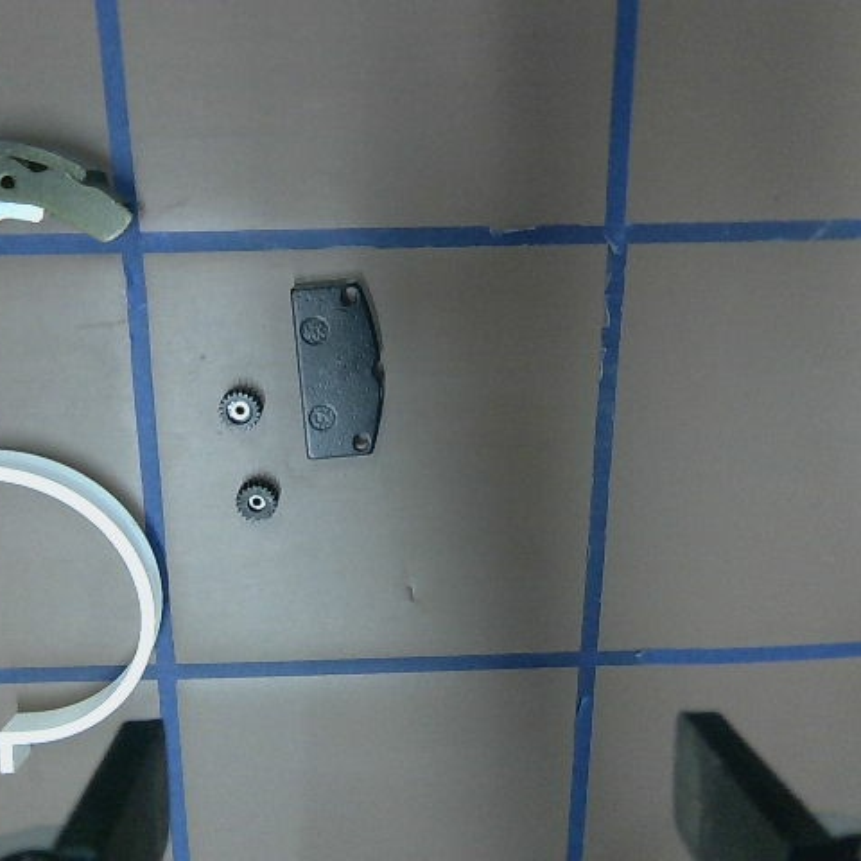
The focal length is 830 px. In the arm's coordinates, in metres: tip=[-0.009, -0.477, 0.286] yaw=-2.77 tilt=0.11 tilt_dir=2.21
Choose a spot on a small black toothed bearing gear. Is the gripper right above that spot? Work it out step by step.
Small black toothed bearing gear: pixel (257, 501)
Going straight down, the gripper lands at: (361, 428)
Error right in the image ≈ -0.056 m
Error up in the image ≈ -0.039 m
Image right, in the arm's axes = (cos(yaw), sin(yaw)) = (cos(-2.77), sin(-2.77)) = (-0.932, -0.363)
Image up, in the arm's axes = (-sin(yaw), cos(yaw)) = (0.363, -0.932)
Move = error right * image right + error up * image up = -0.056 * (-0.932, -0.363) + (-0.039) * (0.363, -0.932) = (0.038, 0.057) m
New position = tip + move = (-0.009, -0.477) + (0.038, 0.057) = (0.029, -0.420) m
Length of the move = sqrt(0.038^2 + 0.057^2) = 0.069 m
Lined up (within 0.02 m)? 0.069 >= 0.02, so no
